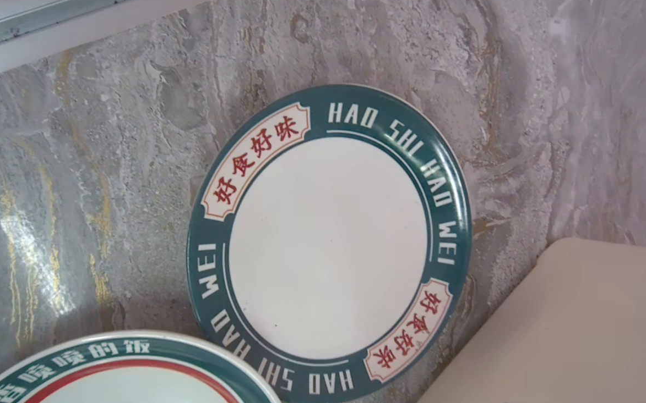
Question: Estimate how far from the lens the surface at (209,220) is.
Answer: around 0.195 m

Question: How far is the surface at (304,249) from me, looking through this camera?
Answer: around 0.226 m

Question: Find the distance between the surface at (578,172) and the camera.
Answer: around 0.305 m

